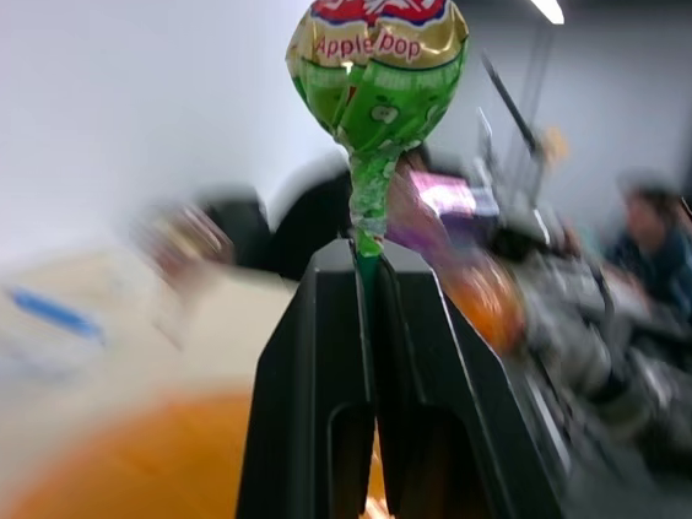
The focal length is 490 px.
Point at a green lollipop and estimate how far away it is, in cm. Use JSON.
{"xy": [377, 66], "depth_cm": 8.4}
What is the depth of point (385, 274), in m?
0.08
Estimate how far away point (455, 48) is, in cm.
9.3
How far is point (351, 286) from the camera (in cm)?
7.3
